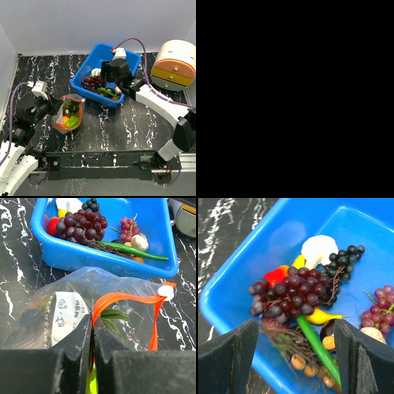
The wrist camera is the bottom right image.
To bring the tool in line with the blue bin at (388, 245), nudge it right.
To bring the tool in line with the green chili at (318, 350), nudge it right.
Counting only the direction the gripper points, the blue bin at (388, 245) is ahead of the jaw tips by 24.7 centimeters.
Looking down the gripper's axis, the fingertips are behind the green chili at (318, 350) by 3.5 centimeters.
